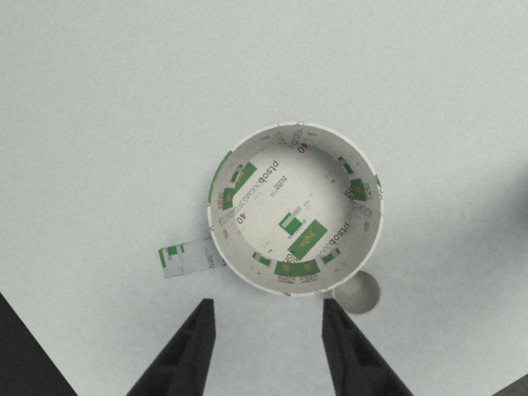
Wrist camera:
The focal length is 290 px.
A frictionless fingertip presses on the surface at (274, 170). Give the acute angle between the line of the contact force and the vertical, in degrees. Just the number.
0
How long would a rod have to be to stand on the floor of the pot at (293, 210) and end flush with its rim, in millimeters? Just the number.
101
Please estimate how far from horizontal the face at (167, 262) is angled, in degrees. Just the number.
0
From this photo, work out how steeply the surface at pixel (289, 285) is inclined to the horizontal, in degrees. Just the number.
88
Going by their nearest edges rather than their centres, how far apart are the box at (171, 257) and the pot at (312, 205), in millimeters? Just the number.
22
